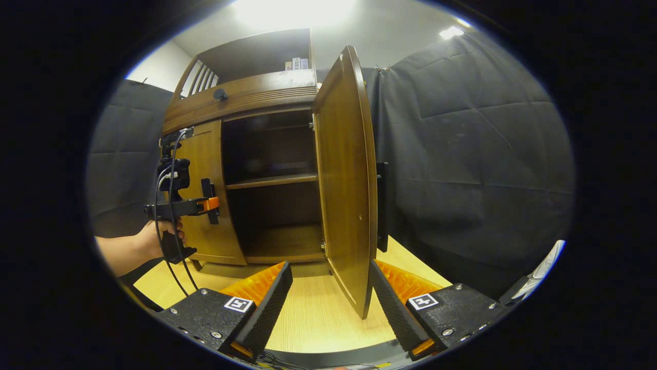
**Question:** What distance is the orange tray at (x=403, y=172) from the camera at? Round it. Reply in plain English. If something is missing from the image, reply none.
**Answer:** none

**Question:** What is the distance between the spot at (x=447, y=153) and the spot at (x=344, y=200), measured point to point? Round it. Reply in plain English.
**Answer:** Estimated: 68cm.

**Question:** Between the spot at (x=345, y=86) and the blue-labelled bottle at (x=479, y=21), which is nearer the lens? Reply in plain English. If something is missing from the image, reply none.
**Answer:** none

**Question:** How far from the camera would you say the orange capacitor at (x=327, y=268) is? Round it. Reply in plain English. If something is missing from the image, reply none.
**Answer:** none

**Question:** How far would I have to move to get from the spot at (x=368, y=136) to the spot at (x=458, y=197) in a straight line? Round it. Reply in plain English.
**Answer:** I'd say 70cm.

